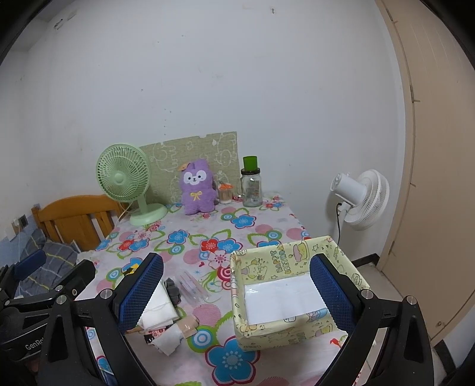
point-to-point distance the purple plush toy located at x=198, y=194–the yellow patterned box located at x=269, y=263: 16.9 inches
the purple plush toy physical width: 4.8 inches
